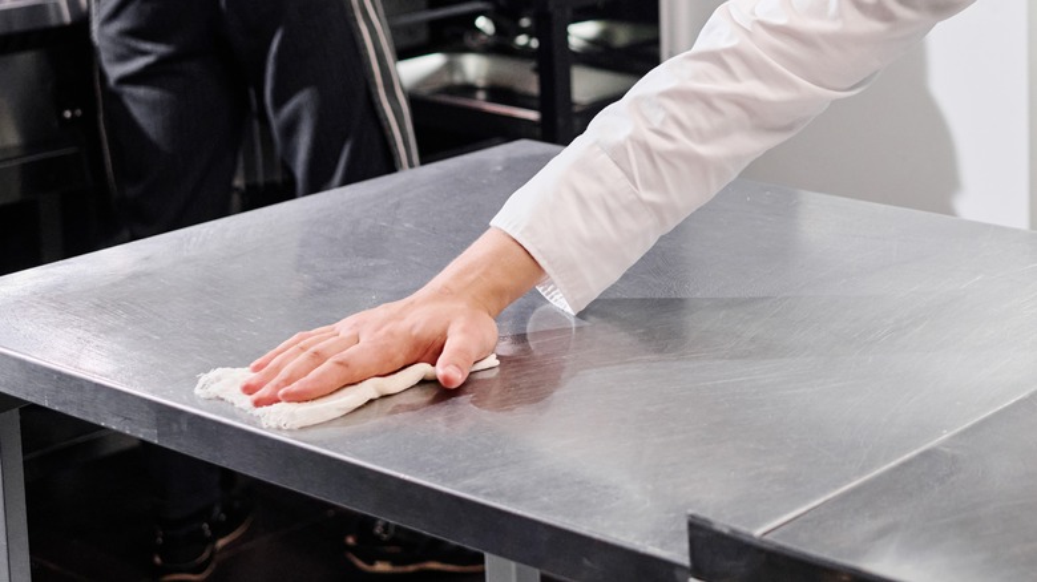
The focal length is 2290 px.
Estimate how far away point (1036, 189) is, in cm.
321.7
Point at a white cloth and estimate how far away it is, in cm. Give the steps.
Location: (322, 404)
Opposite edges: (197, 393), (497, 364)
Size in the image = √((497 − 197)² + (393 − 364)²) = 301 px
Real size ≈ 23.0 cm
Depth = focal length × real size / size in the image = 2290 × 23.0 / 301 = 175.0 cm
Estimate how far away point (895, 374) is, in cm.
175.8
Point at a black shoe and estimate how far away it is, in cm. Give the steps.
Location: (406, 550)
Opposite edges: (346, 541), (484, 564)
Size in the image = √((484 − 346)² + (564 − 541)²) = 140 px
Real size ≈ 18.6 cm
Depth = focal length × real size / size in the image = 2290 × 18.6 / 140 = 304.2 cm
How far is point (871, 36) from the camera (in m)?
1.936
